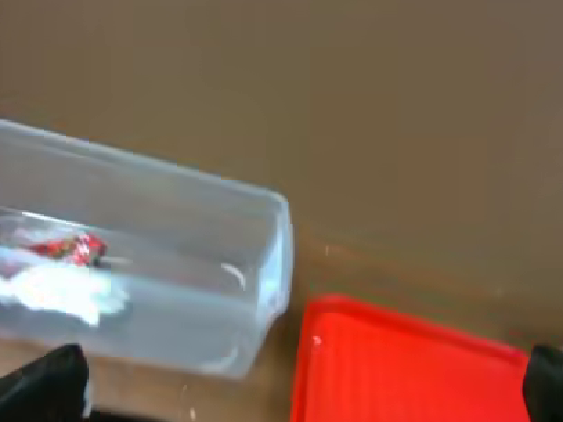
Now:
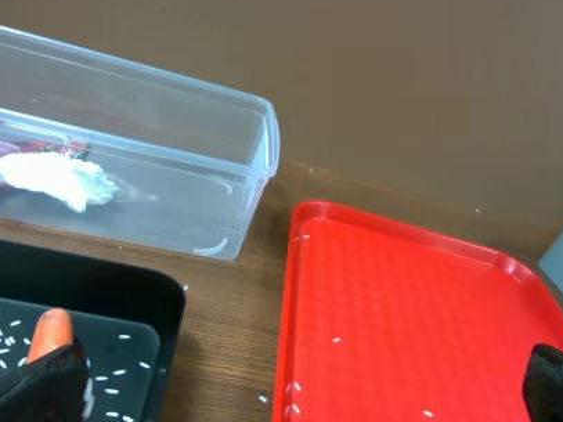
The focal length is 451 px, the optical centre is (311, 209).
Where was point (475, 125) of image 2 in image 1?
[497, 212]
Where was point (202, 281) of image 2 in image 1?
[209, 407]
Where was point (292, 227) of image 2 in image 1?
[303, 329]
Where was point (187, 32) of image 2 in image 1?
[208, 118]
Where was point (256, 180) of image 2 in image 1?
[264, 318]
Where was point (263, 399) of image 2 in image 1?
out of view
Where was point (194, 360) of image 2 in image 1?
out of view
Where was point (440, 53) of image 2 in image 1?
[463, 143]
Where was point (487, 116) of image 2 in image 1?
[511, 204]
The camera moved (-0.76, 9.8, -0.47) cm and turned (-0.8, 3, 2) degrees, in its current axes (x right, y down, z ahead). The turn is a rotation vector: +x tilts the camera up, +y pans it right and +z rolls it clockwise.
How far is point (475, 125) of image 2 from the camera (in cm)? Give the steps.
In image 1: (497, 212)
Lens distortion: small
Corrected for the turn = (497, 212) rotated by (0.8, -3, -2) degrees = (470, 200)
Parallax in y = 200 - 125 = 75 px
Pixels from centre = 200 - 209 = -9 px
Depth = (focal length · move down - pixels from centre · move ahead) / parallax = (451 · 9.8 - (-9) · (-0.47)) / 75 = (4419.8 - 4.23) / 75 = 4415.57 / 75 = 58.9 cm
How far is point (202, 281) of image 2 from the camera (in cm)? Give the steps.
In image 1: (209, 407)
Lens distortion: small
Corrected for the turn = (209, 407) rotated by (0.8, -3, -2) degrees = (192, 406)
Parallax in y = 406 - 281 = 125 px
Pixels from centre = 406 - 209 = 197 px
Depth = (focal length · move down - pixels from centre · move ahead) / parallax = (451 · 9.8 - 197 · (-0.47)) / 125 = (4419.8 - (-92.59)) / 125 = 4512.39 / 125 = 36.1 cm
